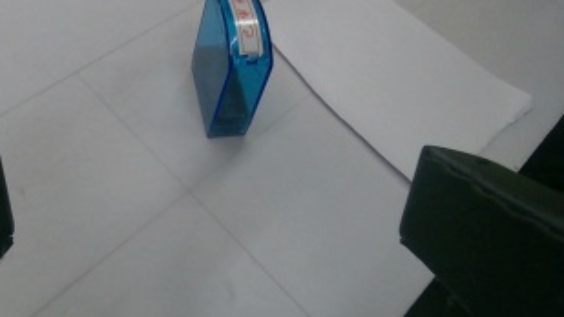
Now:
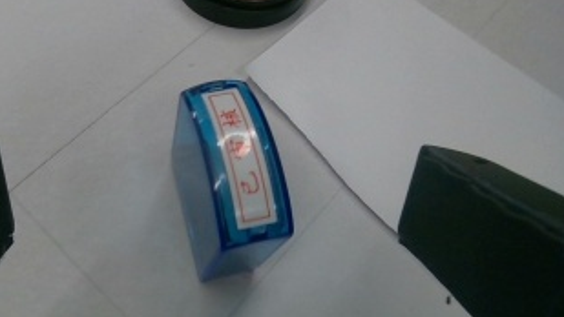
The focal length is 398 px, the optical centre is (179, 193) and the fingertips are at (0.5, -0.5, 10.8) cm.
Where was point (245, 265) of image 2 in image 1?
[239, 126]
